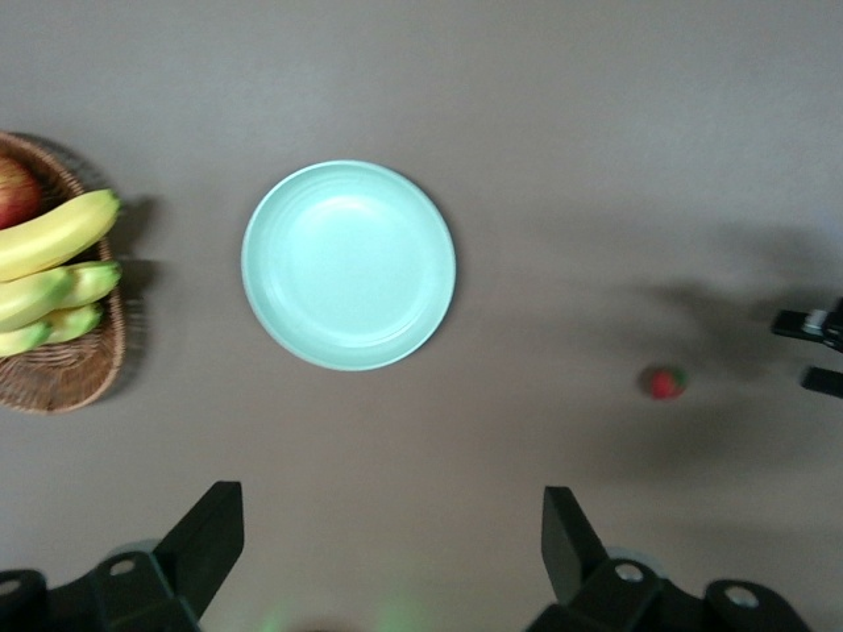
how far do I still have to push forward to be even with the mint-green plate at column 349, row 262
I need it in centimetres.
33.9cm from the fingertips.
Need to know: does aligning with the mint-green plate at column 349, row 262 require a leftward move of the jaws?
Yes
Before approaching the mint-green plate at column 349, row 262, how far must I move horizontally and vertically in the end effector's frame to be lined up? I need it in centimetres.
You'd move 6.4cm to the left and 9.0cm up.
